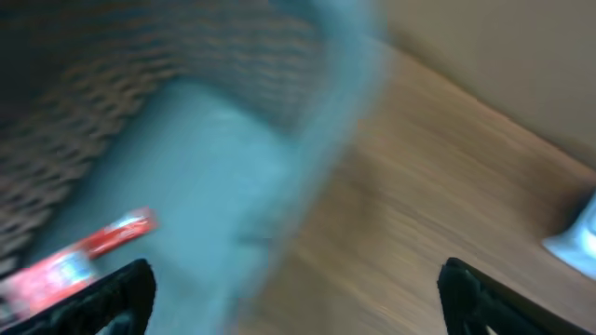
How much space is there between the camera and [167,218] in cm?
40.2

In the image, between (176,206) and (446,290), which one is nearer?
(446,290)

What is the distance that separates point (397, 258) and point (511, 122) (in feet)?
0.995

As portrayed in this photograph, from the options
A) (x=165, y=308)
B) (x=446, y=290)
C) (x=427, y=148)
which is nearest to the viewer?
(x=446, y=290)

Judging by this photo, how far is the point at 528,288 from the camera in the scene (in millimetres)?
438

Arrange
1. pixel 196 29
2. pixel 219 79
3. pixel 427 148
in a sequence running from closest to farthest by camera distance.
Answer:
pixel 196 29 → pixel 219 79 → pixel 427 148

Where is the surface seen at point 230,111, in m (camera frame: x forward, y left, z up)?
(0.443, 0.100, 0.084)

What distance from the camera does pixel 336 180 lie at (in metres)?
0.461

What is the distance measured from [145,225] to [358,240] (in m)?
0.295

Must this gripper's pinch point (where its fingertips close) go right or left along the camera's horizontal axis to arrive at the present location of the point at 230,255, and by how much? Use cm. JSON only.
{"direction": "left", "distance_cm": 8.8}

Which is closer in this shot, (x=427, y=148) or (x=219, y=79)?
(x=219, y=79)

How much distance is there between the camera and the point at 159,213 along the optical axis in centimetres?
40.3

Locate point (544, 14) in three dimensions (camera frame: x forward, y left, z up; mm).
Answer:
(346, -284, 179)

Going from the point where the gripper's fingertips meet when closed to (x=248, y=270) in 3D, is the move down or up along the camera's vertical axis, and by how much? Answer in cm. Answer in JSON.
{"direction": "down", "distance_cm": 9.8}

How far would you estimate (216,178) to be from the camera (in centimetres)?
41.9

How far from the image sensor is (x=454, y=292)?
0.087 meters

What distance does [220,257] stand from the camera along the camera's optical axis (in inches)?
15.47

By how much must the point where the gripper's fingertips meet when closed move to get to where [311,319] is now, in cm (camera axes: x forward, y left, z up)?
(31.7, -1.8, -17.3)

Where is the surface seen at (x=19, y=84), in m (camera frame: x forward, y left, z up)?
(0.295, 0.276, 0.083)

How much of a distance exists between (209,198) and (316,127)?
26.3cm

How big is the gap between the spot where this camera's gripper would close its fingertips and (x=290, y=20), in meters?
0.208

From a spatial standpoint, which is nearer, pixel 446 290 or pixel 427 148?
pixel 446 290

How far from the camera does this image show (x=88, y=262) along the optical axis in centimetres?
38.1

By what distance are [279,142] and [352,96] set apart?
248mm

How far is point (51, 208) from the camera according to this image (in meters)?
0.385

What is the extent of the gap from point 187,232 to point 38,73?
23.6 cm

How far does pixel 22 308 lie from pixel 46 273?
4.4cm
